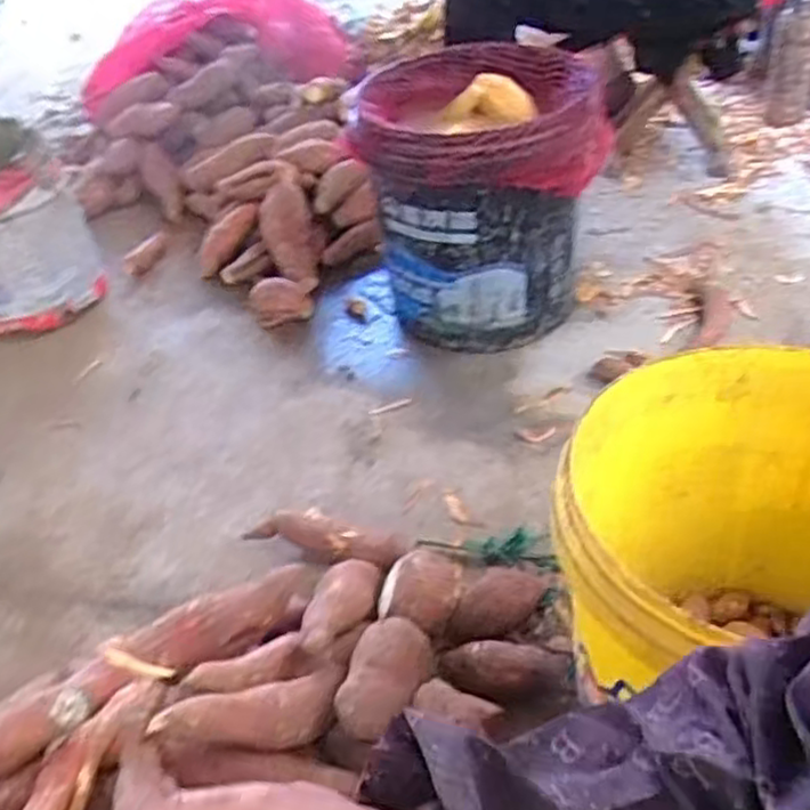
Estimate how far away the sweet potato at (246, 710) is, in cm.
68.3
